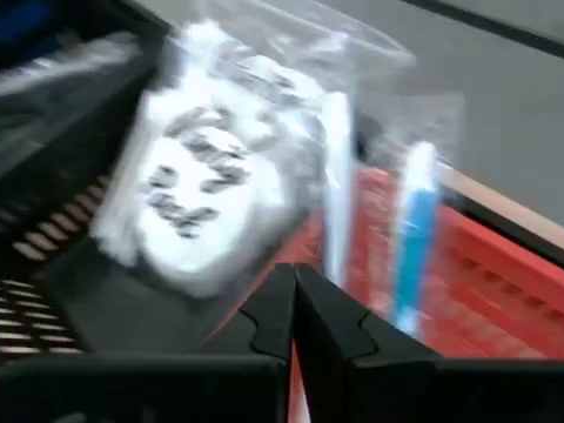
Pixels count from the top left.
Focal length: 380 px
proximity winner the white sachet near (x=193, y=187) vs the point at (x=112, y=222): The white sachet near (x=193, y=187).
